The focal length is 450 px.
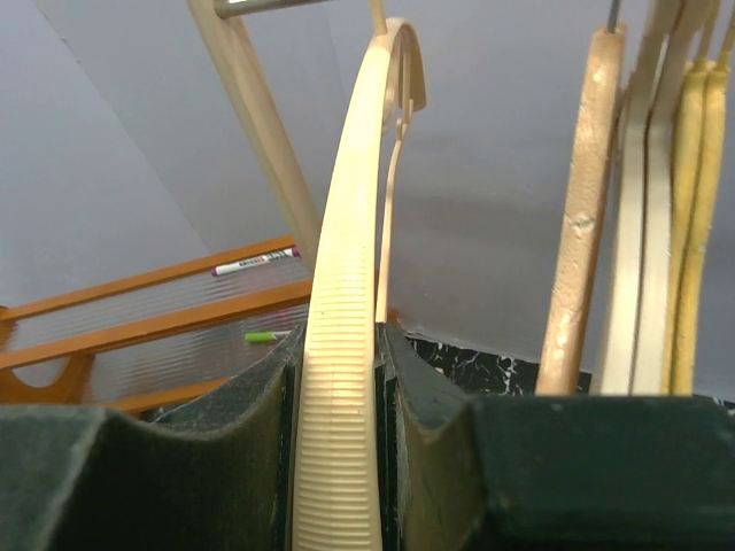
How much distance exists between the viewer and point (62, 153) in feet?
2.137

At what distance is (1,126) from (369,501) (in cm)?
73.2

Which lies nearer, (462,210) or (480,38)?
(480,38)

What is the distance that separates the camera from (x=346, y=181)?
5.27 inches

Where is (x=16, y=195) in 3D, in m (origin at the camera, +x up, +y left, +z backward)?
(0.115, 0.483, -0.613)

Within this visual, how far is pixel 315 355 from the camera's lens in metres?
0.108

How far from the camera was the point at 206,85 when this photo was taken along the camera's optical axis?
587 mm

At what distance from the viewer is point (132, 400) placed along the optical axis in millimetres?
601

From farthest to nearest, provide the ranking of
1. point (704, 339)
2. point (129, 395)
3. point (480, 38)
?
1. point (129, 395)
2. point (704, 339)
3. point (480, 38)

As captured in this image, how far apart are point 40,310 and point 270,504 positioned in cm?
63.7

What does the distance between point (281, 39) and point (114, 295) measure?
36.5 cm

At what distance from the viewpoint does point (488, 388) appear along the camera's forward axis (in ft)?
2.148

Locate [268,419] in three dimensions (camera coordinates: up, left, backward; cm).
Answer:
(-2.3, 1.7, -7.6)

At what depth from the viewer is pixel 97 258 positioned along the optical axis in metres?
0.721

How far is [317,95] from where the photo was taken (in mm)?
526

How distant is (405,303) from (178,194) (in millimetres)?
449

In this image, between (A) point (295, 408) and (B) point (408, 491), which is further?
(A) point (295, 408)
